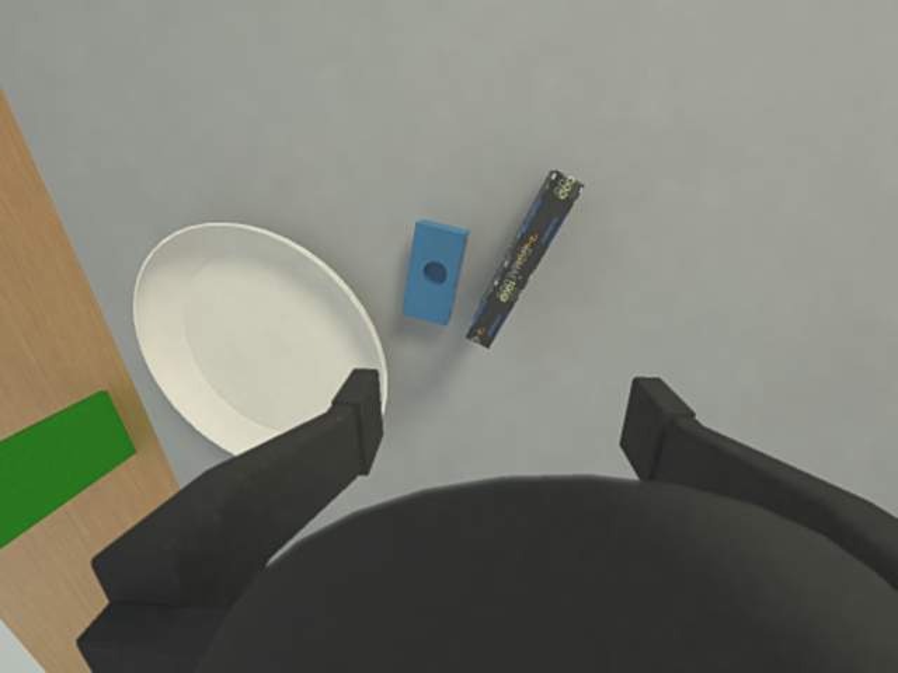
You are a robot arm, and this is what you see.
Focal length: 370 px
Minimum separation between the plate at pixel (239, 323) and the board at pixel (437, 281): 2 cm
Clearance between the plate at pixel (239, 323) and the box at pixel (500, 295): 7 cm
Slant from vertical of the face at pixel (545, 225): 90°
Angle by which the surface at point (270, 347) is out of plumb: 90°
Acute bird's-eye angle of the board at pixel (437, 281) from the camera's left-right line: 79°
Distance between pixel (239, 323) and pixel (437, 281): 18 cm
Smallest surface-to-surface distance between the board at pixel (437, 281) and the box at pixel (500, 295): 2 cm
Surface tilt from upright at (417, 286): 89°
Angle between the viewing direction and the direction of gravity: 26°
